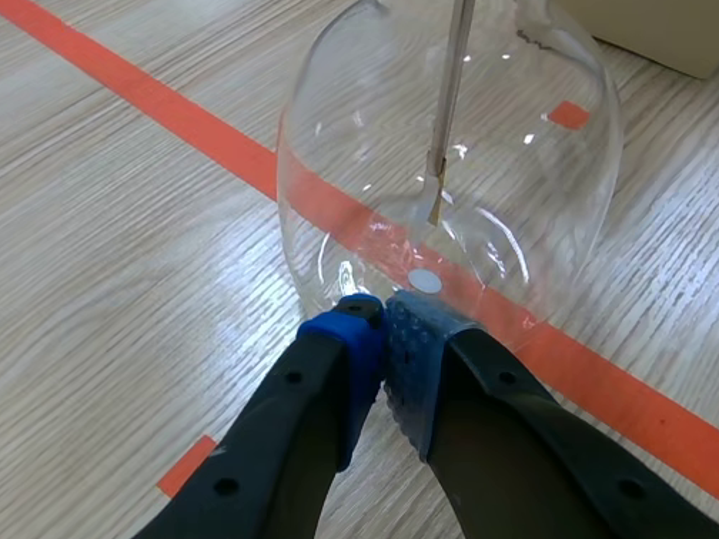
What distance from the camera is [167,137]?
252mm

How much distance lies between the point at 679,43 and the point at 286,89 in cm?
18.2

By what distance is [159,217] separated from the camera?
0.222m

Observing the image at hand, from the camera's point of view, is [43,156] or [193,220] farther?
[43,156]

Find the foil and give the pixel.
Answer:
[437, 196]

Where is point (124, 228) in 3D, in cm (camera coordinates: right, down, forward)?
(-9.3, -1.6, 21.9)

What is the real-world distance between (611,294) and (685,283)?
27mm

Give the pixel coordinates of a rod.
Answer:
(455,70)

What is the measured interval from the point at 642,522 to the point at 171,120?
0.808 feet

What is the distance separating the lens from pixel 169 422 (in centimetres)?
16.9

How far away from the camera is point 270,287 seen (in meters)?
0.200

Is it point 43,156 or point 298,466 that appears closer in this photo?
point 298,466

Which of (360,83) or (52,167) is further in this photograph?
(52,167)

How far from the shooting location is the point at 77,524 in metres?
0.152

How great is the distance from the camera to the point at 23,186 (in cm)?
23.7

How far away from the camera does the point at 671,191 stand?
224 millimetres

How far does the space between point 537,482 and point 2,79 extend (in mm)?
318

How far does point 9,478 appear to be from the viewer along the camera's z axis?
6.29 inches

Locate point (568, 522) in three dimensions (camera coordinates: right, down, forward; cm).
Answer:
(3.1, 3.7, 8.1)
